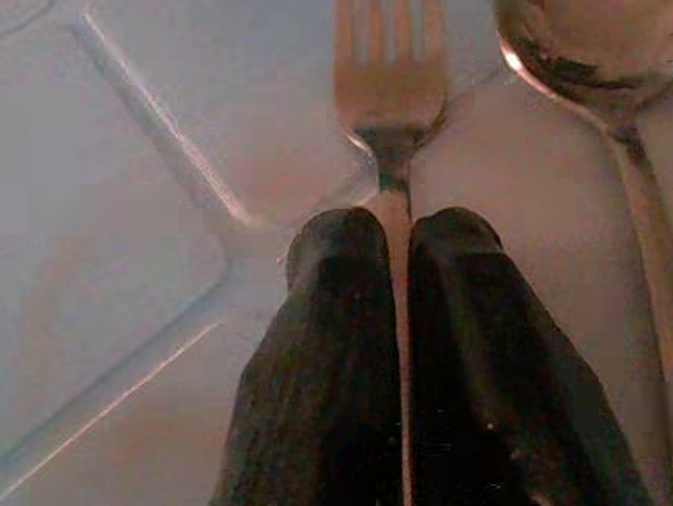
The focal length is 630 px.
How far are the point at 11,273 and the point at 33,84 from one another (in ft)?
0.18

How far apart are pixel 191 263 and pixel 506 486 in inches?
2.68

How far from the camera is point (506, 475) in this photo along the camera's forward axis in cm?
5.9

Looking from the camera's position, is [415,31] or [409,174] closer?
[409,174]

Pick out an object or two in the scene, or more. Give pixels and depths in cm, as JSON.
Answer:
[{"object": "fork", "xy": [386, 53], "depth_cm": 13.6}]

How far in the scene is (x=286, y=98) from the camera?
13.2cm

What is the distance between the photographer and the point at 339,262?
0.08 metres

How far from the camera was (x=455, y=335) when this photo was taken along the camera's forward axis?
0.227 ft

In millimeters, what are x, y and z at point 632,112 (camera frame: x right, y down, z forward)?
(57, -27, 120)

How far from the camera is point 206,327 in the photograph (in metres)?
0.10

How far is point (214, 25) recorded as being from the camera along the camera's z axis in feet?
0.50

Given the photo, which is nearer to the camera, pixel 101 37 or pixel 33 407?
pixel 33 407

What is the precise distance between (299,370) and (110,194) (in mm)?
73

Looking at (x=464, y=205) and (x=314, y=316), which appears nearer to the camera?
(x=314, y=316)

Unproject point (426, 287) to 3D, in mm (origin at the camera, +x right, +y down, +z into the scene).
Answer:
(11, 4, 81)

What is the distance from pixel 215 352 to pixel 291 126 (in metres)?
0.05

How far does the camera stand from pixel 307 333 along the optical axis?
68 mm

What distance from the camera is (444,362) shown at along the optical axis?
0.228 ft
